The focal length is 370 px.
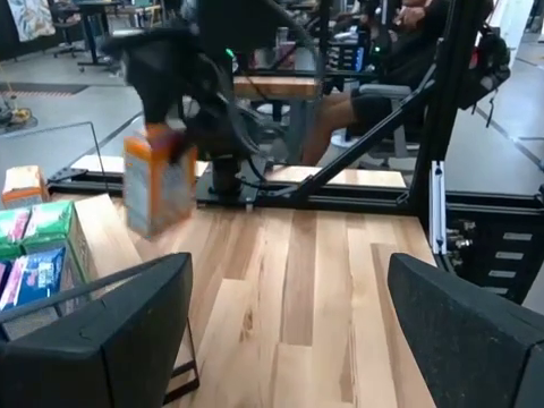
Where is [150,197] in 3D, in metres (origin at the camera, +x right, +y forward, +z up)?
(-0.133, 0.395, 0.007)

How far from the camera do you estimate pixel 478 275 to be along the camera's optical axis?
28.28 inches

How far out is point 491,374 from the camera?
6.7 centimetres

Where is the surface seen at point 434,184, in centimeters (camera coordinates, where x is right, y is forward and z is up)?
(27.2, 62.1, 3.3)

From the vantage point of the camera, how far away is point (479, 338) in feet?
0.229

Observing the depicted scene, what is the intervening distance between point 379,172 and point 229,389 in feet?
1.953

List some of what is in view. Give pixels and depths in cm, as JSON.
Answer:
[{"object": "carried box", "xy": [160, 180], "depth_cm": 39.5}]

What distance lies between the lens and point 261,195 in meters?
0.711

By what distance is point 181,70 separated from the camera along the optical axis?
1.103ft

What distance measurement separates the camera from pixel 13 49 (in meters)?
4.646

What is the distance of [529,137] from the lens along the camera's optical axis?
11.640ft

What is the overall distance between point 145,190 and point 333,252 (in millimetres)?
325

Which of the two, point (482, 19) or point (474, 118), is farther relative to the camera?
point (474, 118)

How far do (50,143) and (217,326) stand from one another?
3.556m

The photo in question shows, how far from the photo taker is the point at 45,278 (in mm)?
290

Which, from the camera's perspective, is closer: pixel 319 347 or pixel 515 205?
pixel 319 347

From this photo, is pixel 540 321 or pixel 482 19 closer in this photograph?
pixel 540 321

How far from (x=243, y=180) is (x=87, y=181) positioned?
34.7 centimetres
